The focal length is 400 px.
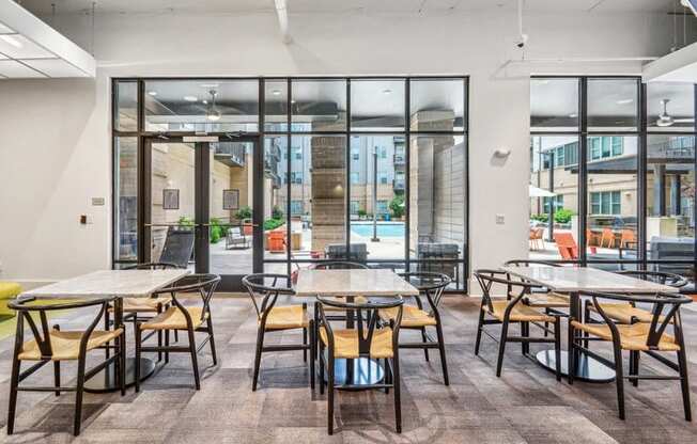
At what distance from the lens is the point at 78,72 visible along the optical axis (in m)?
5.59

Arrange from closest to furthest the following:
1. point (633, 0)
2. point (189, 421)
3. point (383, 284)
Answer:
point (189, 421), point (383, 284), point (633, 0)

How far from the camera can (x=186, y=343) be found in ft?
12.9

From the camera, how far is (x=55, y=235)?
6.02 metres

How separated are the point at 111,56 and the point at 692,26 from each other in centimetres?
884

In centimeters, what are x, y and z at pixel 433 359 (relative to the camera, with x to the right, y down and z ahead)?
(75, 122, 354)

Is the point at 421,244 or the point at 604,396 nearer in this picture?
the point at 604,396

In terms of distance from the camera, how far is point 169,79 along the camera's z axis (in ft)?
20.0

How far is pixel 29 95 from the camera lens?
5957mm

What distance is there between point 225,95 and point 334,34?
1.91 m

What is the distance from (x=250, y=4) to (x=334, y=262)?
4.10 m

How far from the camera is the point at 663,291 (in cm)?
283

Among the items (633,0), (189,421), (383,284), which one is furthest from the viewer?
(633,0)

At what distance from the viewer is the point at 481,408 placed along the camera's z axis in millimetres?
2684

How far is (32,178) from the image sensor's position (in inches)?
235

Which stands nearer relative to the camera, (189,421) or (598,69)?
(189,421)

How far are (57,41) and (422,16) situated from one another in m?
4.94

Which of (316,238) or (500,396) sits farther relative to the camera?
(316,238)

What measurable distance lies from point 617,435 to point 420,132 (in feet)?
15.2

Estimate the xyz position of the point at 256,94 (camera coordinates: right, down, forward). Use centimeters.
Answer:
(-142, -196, 612)

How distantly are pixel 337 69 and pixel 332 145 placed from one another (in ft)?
3.69

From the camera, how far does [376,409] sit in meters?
2.65

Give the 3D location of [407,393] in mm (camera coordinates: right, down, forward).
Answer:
(430, 1243, 2891)
